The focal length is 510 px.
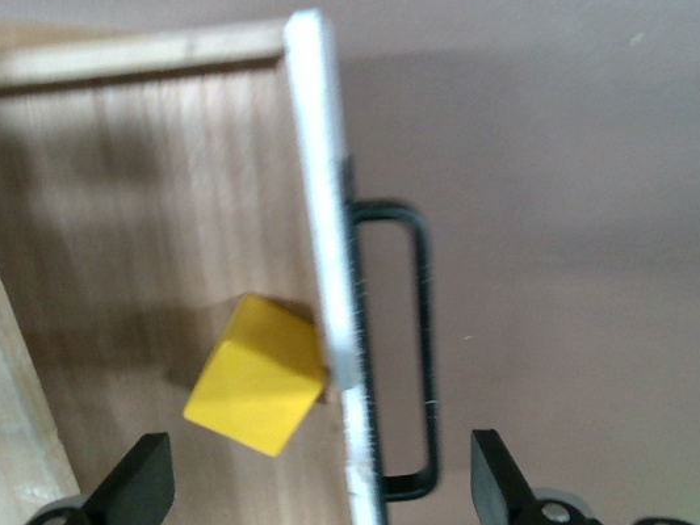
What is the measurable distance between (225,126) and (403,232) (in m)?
0.18

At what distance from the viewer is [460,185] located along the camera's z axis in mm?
360

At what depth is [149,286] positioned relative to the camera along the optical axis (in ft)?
0.87

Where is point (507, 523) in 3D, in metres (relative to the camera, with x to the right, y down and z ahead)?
(0.035, 0.059, 0.114)

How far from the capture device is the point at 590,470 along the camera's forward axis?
1.461 feet

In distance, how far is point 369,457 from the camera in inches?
8.78

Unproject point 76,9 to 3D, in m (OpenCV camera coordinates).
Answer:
(-0.181, -0.168, 0.333)

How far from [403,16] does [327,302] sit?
22.1 cm

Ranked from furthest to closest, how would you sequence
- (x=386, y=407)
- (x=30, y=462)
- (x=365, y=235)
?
(x=386, y=407) > (x=365, y=235) > (x=30, y=462)

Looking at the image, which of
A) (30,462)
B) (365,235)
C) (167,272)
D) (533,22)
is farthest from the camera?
(365,235)

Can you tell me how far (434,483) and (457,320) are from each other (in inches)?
6.12

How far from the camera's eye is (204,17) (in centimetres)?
32.8

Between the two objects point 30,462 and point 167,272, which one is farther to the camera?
point 167,272

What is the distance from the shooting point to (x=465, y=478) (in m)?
0.46

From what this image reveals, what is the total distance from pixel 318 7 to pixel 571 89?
0.571 ft

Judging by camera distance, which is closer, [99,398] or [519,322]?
[99,398]

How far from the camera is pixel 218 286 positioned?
0.867 feet

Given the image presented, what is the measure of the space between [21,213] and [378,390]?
29.2cm

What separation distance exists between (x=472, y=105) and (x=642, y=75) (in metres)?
0.11

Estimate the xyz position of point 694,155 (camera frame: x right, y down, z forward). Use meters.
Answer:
(0.234, -0.073, 0.339)

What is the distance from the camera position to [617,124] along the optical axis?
1.101 feet

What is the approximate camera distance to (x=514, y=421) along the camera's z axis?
433 mm

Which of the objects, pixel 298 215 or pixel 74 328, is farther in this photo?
pixel 74 328
